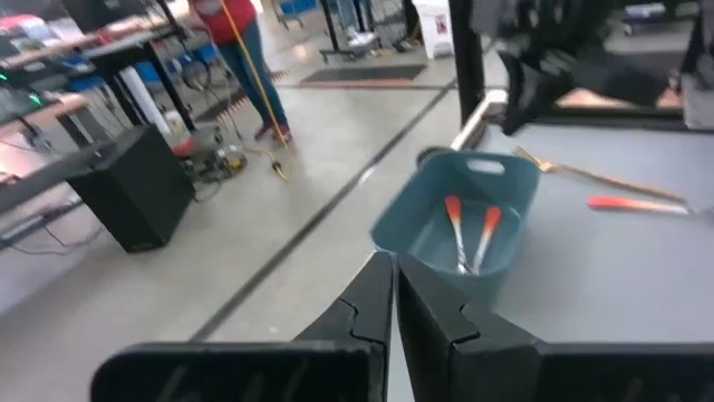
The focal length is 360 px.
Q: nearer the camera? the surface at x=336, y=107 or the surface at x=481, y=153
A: the surface at x=481, y=153
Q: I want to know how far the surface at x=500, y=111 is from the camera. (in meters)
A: 0.669 m
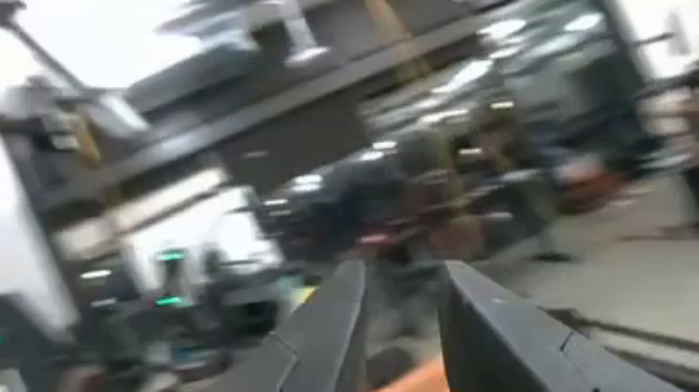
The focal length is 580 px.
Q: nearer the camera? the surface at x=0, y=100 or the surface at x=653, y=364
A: the surface at x=653, y=364
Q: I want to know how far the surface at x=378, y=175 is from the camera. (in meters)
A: 4.725 m
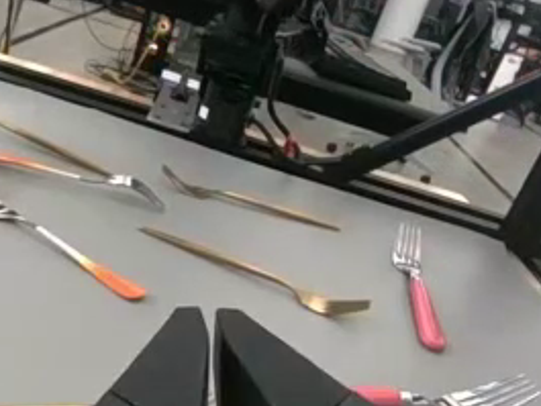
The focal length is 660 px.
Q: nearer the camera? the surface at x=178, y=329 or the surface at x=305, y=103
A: the surface at x=178, y=329
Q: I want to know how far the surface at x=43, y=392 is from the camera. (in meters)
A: 0.304 m
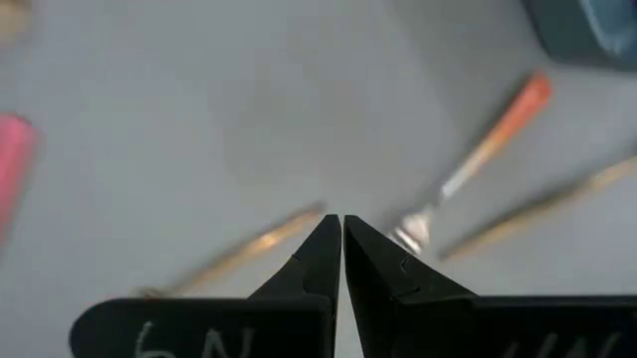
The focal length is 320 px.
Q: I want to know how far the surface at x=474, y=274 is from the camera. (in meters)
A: 0.245 m
